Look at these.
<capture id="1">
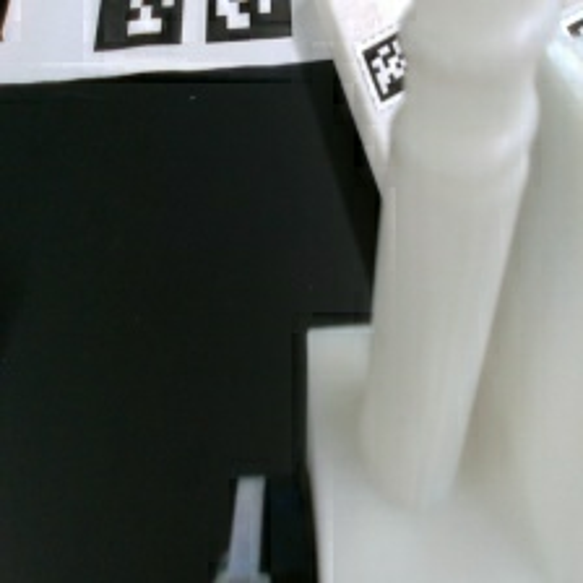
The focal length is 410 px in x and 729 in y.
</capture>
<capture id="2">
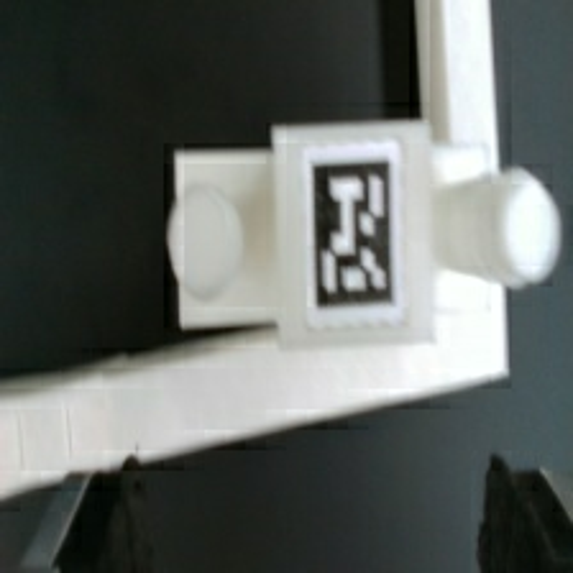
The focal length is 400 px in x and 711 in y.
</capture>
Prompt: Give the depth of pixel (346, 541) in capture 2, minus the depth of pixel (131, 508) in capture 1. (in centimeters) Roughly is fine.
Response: 5 cm

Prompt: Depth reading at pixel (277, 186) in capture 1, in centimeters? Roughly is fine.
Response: About 20 cm

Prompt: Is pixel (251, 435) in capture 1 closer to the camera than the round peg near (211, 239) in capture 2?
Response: No

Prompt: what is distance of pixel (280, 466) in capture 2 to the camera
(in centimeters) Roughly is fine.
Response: About 20 cm

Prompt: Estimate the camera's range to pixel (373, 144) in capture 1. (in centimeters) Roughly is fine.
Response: About 19 cm

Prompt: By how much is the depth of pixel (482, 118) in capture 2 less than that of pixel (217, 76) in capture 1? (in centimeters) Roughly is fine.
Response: 5 cm

